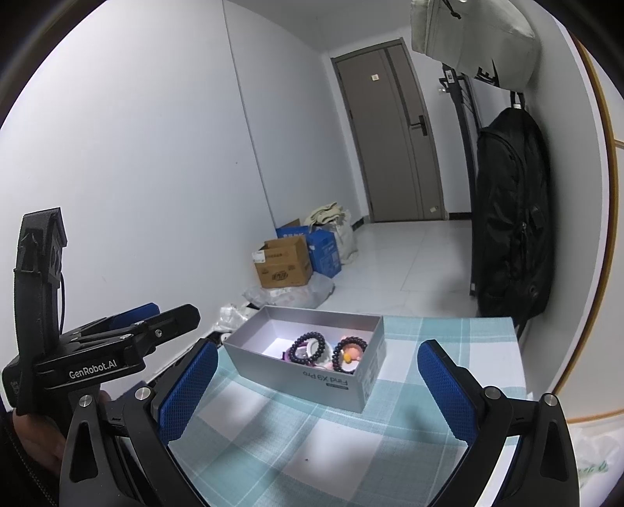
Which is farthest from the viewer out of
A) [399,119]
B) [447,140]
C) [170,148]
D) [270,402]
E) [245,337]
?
[399,119]

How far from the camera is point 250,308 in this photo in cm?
126.0

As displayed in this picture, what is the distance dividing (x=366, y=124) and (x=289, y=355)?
2526 millimetres

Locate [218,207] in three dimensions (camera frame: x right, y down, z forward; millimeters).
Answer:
(-509, -322, 1118)

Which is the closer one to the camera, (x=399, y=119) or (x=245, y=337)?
(x=245, y=337)

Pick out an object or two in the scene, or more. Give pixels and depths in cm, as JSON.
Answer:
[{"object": "box", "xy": [335, 384], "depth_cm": 20.8}]

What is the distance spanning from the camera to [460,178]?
1908 millimetres

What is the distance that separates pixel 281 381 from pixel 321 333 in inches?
3.68

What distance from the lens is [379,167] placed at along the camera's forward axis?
230.9 cm

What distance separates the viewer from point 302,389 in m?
0.239

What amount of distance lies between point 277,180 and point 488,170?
4.394ft

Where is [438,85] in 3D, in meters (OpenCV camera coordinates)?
(1.124, -1.744, 1.550)

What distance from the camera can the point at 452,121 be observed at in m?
1.673

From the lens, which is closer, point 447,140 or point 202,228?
point 202,228

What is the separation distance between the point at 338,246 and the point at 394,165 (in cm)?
127.2

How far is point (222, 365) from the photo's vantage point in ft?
1.084

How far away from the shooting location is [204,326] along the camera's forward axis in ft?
3.502

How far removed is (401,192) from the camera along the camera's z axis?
2.307m
